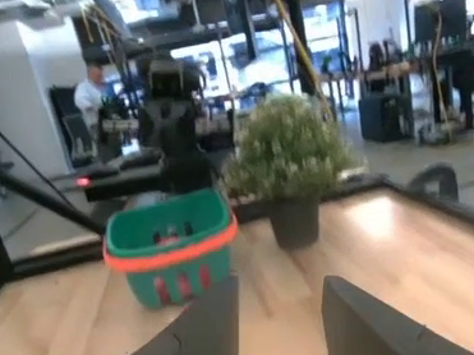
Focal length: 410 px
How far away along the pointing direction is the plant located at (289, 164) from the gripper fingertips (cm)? 43.1 centimetres
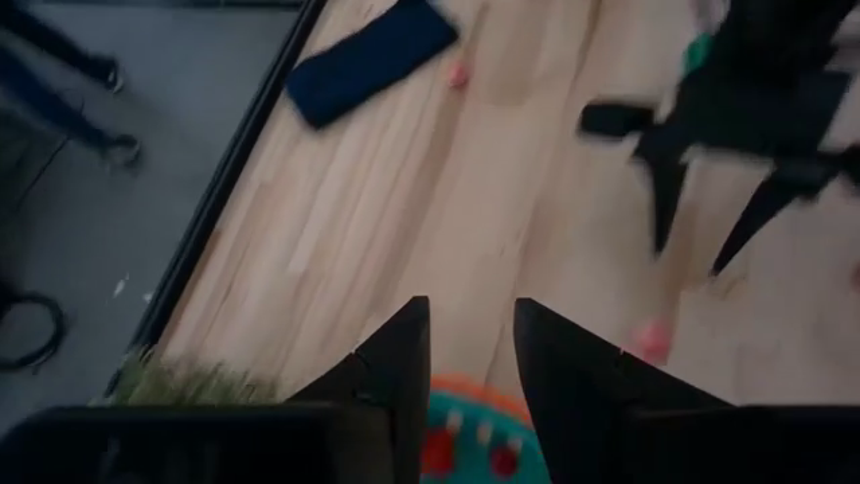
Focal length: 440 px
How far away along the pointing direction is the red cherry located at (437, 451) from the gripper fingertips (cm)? 18.0 centimetres
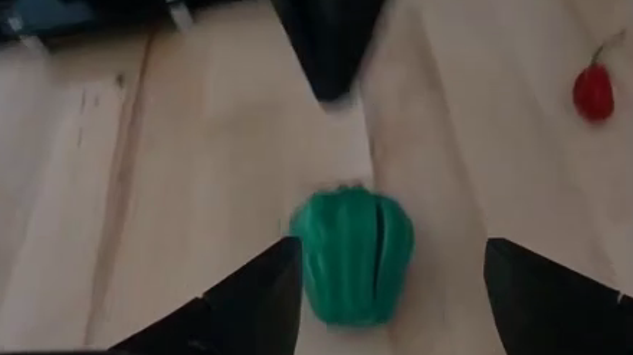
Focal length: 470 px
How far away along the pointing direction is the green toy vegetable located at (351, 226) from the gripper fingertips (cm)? 6.1 centimetres
